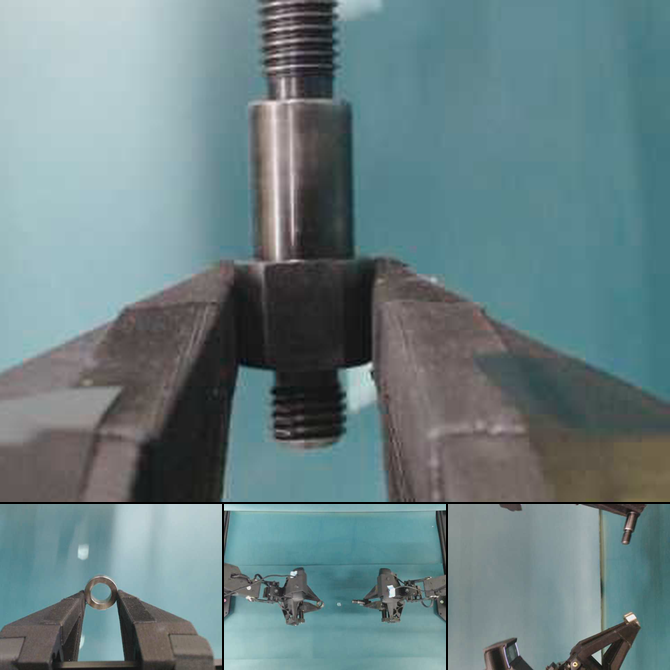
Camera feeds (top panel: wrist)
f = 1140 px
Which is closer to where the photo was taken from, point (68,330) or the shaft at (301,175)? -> shaft at (301,175)
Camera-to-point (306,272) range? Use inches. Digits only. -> 6.1
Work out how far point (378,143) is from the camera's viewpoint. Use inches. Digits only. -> 9.7
